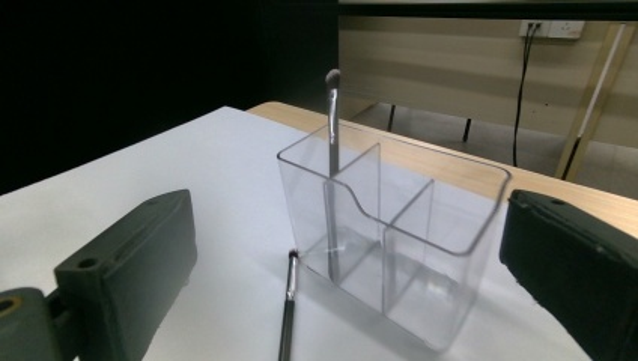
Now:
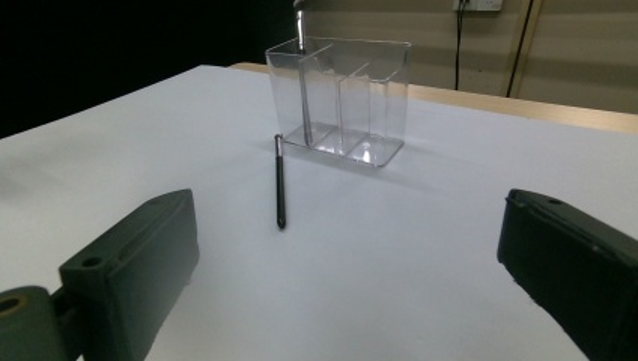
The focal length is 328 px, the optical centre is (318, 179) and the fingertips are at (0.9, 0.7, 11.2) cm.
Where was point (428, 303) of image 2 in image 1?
out of view
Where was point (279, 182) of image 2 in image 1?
[282, 356]
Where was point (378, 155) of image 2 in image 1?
[437, 323]
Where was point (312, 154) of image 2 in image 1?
[337, 296]
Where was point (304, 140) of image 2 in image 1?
[328, 268]
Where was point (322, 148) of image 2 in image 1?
[353, 287]
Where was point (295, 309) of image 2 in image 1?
out of view
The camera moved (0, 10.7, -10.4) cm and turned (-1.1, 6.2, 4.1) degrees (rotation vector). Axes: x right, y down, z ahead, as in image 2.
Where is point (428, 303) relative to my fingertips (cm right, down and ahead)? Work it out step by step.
In image 1: out of view, so can't triangulate
Estimated depth ≈ 19.4 cm
Right of the camera = (x − centre x) × depth / focal length = (428 − 318) × 19.4 / 328 = 6.5 cm
Down from the camera = (y − centre y) × depth / focal length = (303 − 179) × 19.4 / 328 = 7.3 cm
Offset = (right, down, depth) − fingertips = (6.5, 7.3, 19.4) − (0.9, 0.7, 11.2) = (5.6, 6.6, 8.2) cm
Is that point where the fingertips would close? no
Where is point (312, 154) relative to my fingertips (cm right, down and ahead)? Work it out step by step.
In image 1: (337, 296)
Lens distortion: small
Without the rotation = (337, 296) rotated by (1.1, -6.2, -4.1) degrees = (310, 288)
Shift in y = 288 − 154 = 134 px
Pixels from centre = 288 − 179 = 109 px
Depth = (focal length × move down − pixels from centre × move ahead) / shift = (328 × 10.7 − 109 × (-10.4)) / 134 = (3509.6 − (-1133.6)) / 134 = 4643.2 / 134 = 34.7 cm
Right of the camera = (x − centre x) × depth / focal length = (312 − 318) × 34.7 / 328 = -0.6 cm
Down from the camera = (y − centre y) × depth / focal length = (154 − 179) × 34.7 / 328 = -2.6 cm
Offset = (right, down, depth) − fingertips = (-0.6, -2.6, 34.7) − (0.9, 0.7, 11.2) = (-1.5, -3.3, 23.5) cm
Is that point where the fingertips would close? no
